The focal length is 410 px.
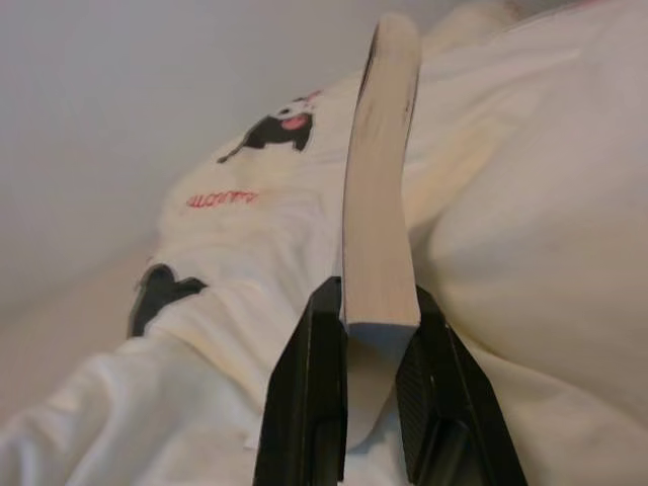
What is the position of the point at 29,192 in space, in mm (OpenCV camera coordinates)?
(-561, -86, 778)

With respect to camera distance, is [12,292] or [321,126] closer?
[321,126]

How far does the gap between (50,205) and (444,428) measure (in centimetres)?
91.3

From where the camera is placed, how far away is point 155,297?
39.9 cm

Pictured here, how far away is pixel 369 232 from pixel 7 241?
961 mm

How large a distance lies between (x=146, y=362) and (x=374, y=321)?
224mm

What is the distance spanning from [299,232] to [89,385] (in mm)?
208

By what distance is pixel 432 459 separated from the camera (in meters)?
0.07

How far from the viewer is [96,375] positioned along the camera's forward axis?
9.43 inches

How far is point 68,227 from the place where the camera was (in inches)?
31.82

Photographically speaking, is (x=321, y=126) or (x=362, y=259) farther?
(x=321, y=126)

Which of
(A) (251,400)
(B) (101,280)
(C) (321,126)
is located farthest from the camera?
(B) (101,280)

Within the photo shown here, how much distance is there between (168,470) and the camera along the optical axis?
207 mm

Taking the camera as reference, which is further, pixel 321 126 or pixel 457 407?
pixel 321 126

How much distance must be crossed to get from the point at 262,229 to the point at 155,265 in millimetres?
139

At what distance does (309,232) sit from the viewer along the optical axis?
0.38m

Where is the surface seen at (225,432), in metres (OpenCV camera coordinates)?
(-0.054, 0.107, 0.223)

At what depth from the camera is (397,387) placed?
0.268 feet

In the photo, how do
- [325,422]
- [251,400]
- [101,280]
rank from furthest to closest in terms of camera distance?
[101,280] → [251,400] → [325,422]

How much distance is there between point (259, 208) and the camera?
531 mm

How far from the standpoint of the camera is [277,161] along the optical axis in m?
0.60

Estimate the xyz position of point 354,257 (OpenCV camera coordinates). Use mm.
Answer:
(6, 4, 79)
